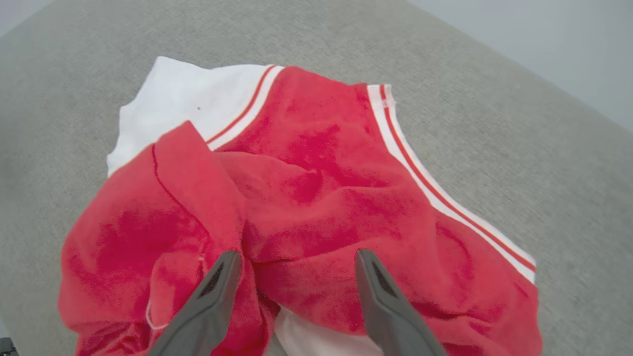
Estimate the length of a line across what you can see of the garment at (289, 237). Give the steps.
Real size ≈ 24.9 cm
Endpoints: (67, 237), (506, 237)
Size in the image = 506 − 67 = 439 px
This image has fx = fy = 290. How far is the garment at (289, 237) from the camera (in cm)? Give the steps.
Depth = focal length × real size / size in the image = 290 × 24.9 / 439 = 16.4 cm
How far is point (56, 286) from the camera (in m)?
0.217
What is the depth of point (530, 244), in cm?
18.5
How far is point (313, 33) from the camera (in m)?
0.276
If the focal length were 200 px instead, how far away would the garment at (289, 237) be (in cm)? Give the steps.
Depth = focal length × real size / size in the image = 200 × 24.9 / 439 = 11.3 cm
